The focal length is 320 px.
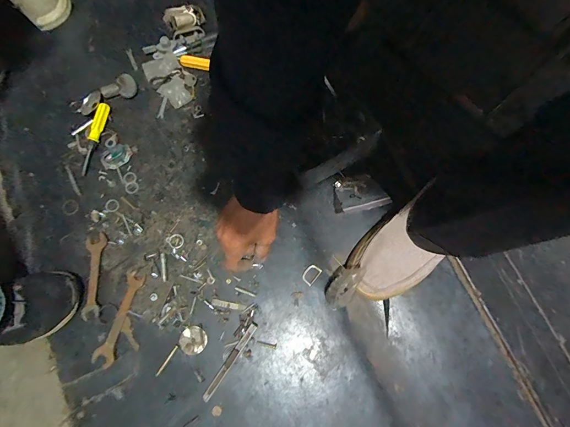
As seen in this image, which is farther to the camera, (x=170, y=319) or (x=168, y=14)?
(x=168, y=14)

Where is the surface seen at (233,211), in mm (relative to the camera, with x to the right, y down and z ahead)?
(-70, -3, 436)

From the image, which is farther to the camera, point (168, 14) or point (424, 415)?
point (168, 14)

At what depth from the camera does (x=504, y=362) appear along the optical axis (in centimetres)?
44.8

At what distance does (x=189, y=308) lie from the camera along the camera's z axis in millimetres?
480

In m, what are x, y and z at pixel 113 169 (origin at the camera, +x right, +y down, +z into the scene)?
(-0.287, -0.073, 0.542)

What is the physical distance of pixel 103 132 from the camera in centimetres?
55.2

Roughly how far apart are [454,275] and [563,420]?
226 mm

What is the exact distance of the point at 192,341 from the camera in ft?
1.533

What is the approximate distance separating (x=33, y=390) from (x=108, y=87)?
483 mm

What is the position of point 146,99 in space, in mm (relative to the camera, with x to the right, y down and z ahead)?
(-246, -202, 574)

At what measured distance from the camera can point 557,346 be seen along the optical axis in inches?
17.93

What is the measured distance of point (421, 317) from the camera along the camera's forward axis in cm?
47.5

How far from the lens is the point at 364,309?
0.480 meters

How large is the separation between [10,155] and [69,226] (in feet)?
0.562

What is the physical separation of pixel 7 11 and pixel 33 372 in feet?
1.921

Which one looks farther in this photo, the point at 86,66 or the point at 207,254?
the point at 86,66

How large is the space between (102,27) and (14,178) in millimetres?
326

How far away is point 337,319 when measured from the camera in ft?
1.553

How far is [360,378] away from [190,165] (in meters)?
0.422

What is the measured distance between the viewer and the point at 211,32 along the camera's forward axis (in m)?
0.597
